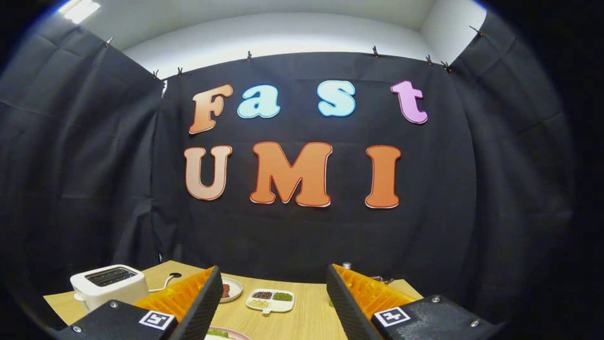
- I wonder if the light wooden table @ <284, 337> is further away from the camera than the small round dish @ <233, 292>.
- no
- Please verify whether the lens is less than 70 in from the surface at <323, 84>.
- yes
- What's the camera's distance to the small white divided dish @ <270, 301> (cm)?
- 56.6 cm
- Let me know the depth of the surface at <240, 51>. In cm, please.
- 139.1 cm
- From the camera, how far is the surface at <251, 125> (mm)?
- 1084 mm
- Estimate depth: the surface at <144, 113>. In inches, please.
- 44.0 in
